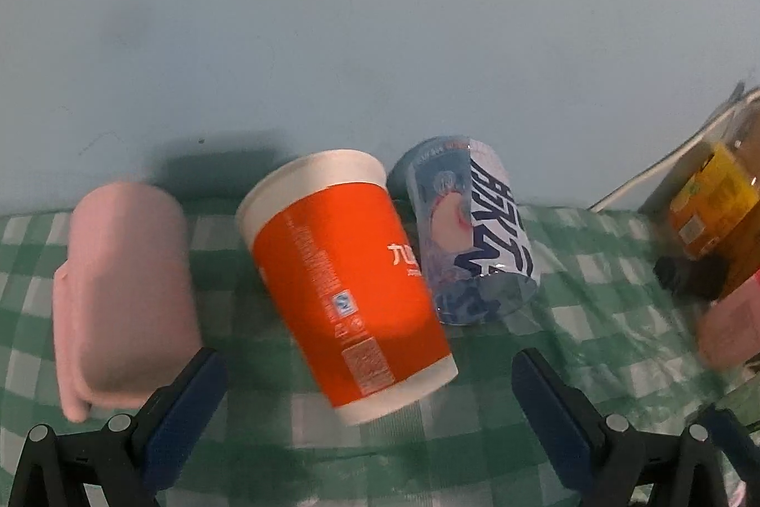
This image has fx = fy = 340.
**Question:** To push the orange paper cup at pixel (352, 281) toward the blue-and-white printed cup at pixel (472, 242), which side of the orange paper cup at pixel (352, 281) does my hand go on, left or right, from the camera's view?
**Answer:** left

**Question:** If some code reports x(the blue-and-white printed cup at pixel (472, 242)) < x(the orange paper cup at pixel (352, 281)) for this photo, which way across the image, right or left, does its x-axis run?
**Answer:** left

